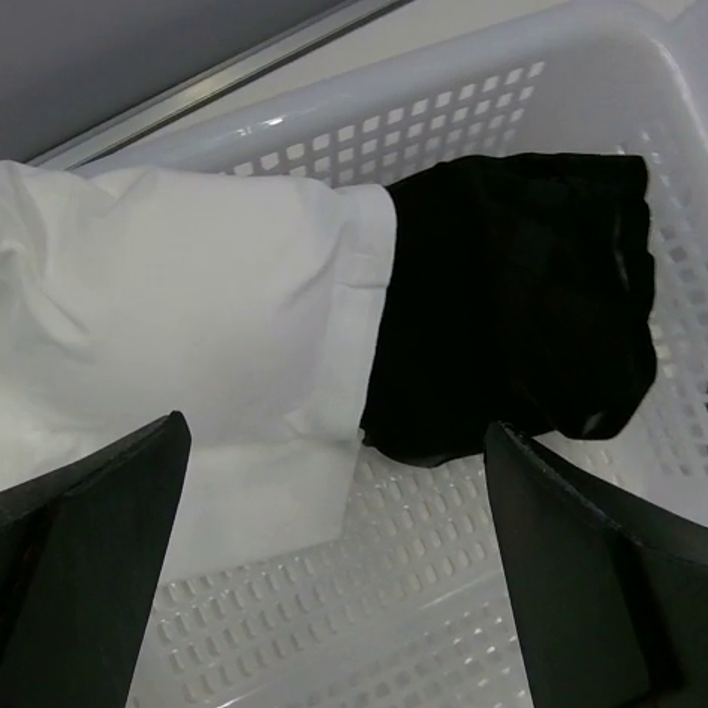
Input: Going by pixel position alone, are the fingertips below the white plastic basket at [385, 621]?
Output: no
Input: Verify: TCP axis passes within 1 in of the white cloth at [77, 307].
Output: no
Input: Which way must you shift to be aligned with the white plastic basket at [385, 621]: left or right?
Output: right
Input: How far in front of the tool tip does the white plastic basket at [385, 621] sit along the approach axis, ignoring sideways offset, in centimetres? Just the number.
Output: 0.7
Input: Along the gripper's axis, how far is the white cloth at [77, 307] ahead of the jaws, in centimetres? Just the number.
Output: 5.7
